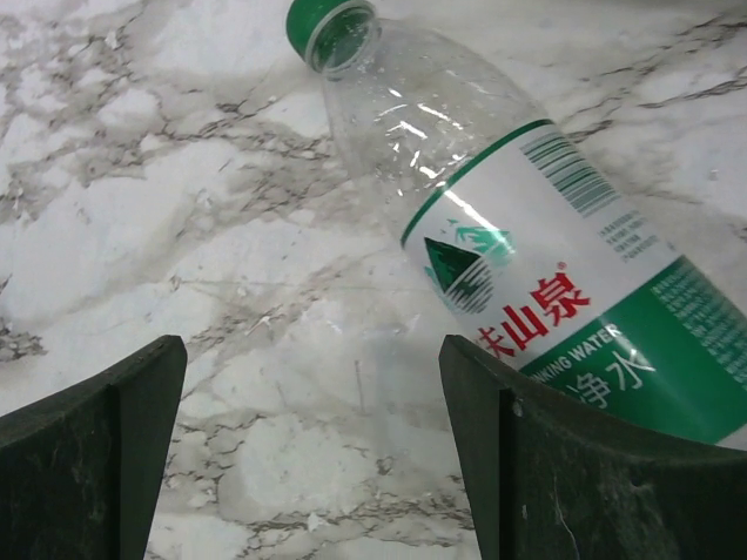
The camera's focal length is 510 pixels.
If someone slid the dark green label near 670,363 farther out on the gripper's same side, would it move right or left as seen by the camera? right
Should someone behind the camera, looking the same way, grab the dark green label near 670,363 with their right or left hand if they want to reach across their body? left
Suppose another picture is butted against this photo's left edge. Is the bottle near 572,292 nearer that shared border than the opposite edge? no
